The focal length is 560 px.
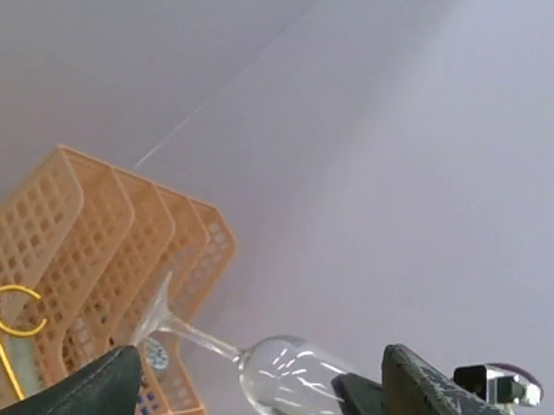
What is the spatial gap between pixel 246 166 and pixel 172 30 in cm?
25.8

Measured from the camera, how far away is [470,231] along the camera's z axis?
2.772 ft

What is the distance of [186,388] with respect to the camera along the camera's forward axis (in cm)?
85.4

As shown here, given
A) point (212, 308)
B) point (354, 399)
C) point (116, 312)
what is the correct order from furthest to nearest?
point (212, 308) → point (116, 312) → point (354, 399)

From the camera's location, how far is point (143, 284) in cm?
77.9

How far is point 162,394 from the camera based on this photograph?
782 millimetres

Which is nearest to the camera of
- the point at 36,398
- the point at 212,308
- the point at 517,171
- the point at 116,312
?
the point at 36,398

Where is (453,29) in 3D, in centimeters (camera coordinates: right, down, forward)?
(27.3, -27.4, 88.2)

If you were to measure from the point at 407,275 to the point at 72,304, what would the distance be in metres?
0.50

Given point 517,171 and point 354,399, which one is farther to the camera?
point 517,171

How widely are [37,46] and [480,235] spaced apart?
2.183 feet

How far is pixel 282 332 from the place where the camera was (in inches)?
36.68

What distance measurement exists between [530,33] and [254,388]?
702 mm

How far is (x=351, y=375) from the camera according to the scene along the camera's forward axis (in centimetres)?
40.8

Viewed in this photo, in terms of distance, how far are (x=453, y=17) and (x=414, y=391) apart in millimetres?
879

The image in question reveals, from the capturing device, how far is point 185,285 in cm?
89.3

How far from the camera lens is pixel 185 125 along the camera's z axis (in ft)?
3.42

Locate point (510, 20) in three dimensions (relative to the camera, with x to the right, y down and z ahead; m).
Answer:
(0.351, -0.279, 0.853)

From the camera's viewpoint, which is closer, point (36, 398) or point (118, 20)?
point (36, 398)

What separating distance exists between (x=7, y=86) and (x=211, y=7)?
30.3 centimetres

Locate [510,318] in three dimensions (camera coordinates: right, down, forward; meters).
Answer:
(0.350, 0.166, 0.812)

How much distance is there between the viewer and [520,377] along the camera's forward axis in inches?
18.53

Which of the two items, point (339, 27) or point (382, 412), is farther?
point (339, 27)
